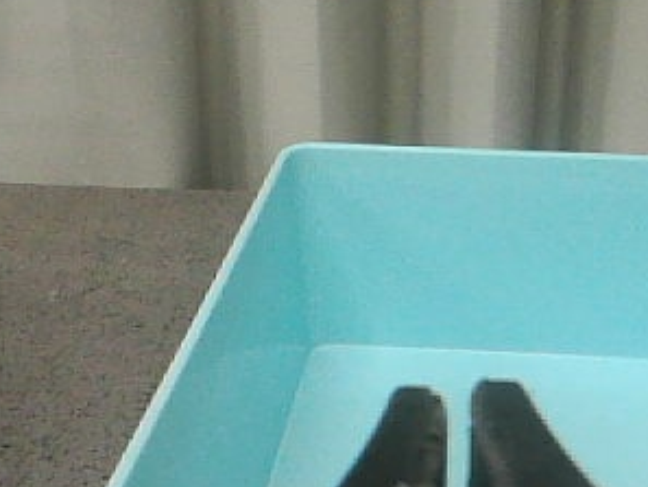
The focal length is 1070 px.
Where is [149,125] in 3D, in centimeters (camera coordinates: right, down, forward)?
(-10.4, -7.1, 66.3)

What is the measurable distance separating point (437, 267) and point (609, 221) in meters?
0.080

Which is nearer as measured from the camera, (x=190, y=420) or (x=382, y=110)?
(x=190, y=420)

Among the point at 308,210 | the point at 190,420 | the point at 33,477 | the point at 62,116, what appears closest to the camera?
the point at 190,420

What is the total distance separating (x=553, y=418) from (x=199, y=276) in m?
0.215

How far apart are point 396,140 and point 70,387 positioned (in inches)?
11.01

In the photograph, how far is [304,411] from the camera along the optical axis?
0.465 meters

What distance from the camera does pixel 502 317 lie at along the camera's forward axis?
0.489 meters

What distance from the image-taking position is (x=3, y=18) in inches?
25.37

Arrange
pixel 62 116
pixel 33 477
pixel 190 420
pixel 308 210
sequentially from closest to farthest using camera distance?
pixel 190 420
pixel 33 477
pixel 308 210
pixel 62 116

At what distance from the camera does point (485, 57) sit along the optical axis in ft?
2.051

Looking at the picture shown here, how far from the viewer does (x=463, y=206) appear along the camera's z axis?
468mm

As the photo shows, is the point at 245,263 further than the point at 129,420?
No

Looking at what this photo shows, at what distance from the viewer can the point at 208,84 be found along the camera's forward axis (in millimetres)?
675

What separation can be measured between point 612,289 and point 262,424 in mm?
169

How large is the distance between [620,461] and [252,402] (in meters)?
0.150

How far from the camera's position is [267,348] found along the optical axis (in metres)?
0.422

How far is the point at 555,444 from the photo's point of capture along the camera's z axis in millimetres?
95

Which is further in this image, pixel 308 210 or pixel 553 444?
pixel 308 210

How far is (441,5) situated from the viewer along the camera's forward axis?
632 millimetres

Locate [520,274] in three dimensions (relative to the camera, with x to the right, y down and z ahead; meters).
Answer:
(0.088, 0.014, 0.477)

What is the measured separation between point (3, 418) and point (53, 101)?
24.4cm

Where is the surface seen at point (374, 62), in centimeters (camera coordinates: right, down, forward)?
(3.1, -11.1, 65.9)
